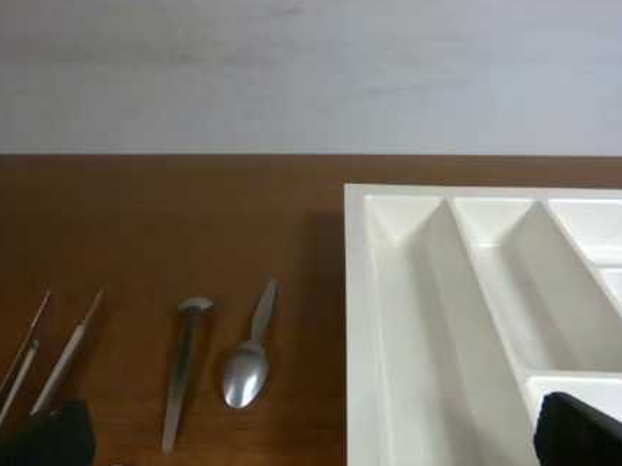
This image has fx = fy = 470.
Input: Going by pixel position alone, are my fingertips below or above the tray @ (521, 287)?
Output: In the picture, the fingertips are below the tray @ (521, 287).
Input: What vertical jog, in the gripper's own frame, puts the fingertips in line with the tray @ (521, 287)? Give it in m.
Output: It's 0.127 metres down.
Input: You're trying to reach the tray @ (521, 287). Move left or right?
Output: Right, I think.
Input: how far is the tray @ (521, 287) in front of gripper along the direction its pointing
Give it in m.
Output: Roughly 0.274 metres ahead of the tips.
